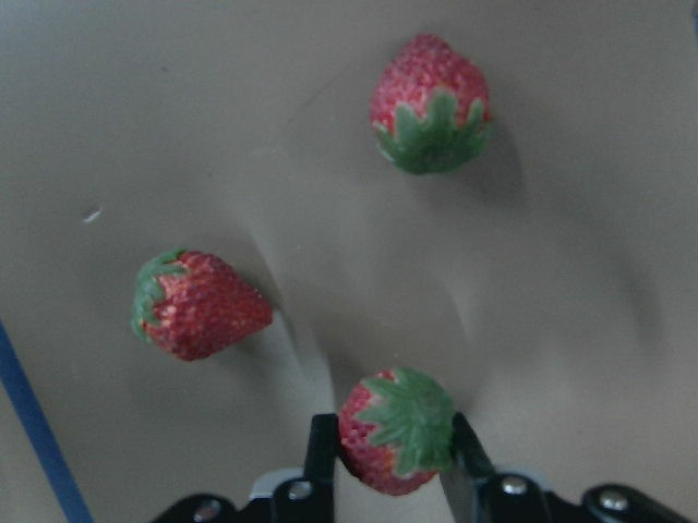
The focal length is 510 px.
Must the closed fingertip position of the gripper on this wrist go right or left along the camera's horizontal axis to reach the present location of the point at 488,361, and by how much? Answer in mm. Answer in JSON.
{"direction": "right", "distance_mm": 31}

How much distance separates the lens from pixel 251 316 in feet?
0.491

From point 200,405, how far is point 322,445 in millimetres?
55

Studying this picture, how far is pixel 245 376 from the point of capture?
0.168m

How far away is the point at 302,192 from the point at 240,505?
0.112 m

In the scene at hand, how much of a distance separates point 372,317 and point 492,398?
47 millimetres

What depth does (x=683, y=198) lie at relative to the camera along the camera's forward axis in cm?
14.6

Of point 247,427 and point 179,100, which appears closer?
point 179,100

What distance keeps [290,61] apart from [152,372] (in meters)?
0.109

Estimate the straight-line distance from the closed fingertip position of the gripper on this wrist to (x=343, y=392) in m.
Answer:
0.022

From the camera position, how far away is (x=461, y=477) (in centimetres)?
12.7

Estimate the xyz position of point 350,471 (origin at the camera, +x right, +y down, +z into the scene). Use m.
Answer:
(0.000, 0.056, 0.136)

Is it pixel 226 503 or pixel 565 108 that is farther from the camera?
pixel 565 108

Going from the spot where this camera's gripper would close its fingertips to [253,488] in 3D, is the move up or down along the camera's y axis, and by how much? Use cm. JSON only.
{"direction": "down", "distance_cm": 2.0}

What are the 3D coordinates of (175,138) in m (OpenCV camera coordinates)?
(-0.053, -0.038, 0.153)

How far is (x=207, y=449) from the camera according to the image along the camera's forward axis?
0.174 meters

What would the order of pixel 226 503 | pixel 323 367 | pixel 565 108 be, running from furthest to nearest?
1. pixel 323 367
2. pixel 565 108
3. pixel 226 503

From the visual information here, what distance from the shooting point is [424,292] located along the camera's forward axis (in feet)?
0.516

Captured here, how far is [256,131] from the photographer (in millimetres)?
150

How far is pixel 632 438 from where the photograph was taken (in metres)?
0.163

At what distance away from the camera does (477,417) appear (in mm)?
165

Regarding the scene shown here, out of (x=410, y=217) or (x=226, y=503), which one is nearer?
(x=226, y=503)

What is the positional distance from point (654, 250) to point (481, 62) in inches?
2.97

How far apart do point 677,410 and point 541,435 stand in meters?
0.043

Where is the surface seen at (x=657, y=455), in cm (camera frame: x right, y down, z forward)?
(9.9, 6.3, 16.3)

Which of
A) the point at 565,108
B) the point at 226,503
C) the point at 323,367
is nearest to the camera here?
the point at 226,503

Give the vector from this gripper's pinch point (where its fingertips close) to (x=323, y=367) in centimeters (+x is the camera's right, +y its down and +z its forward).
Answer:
(-2.1, -2.4, 0.4)
